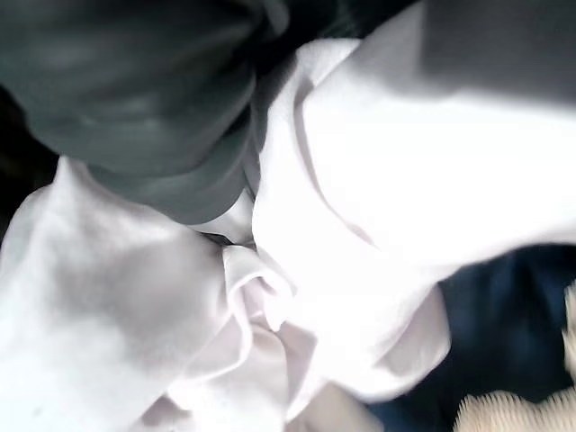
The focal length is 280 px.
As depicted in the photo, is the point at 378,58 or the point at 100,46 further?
the point at 378,58

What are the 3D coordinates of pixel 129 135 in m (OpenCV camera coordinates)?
(-0.037, -0.024, 0.073)

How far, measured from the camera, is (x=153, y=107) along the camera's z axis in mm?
64

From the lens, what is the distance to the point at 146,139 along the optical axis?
0.234 ft

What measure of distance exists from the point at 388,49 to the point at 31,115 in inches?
3.70

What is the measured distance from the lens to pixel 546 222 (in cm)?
7.2

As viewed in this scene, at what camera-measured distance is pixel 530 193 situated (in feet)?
0.24

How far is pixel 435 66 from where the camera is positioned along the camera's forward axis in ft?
0.21

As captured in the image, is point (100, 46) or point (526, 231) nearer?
point (100, 46)

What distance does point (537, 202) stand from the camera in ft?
0.24

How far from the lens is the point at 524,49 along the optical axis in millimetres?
62

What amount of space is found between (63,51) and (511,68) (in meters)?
0.09

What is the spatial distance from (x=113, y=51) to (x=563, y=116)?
0.314 ft

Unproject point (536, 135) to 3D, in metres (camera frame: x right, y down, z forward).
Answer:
(0.061, -0.022, 0.066)

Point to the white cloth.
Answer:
(341, 180)

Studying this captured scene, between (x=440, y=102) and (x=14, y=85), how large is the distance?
10.0 cm

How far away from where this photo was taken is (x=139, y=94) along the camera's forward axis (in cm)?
6.2
